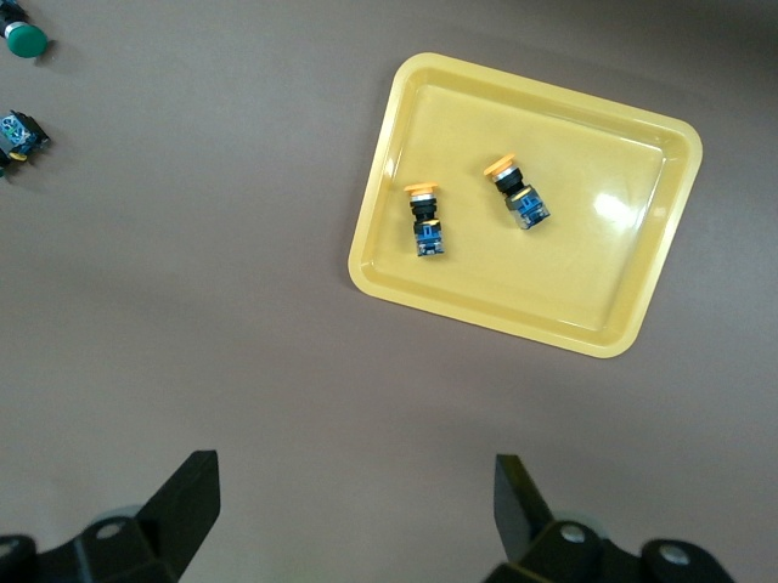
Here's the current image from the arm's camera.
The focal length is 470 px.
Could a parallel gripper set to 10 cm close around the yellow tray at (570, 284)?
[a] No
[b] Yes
a

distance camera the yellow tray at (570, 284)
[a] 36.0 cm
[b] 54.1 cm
b

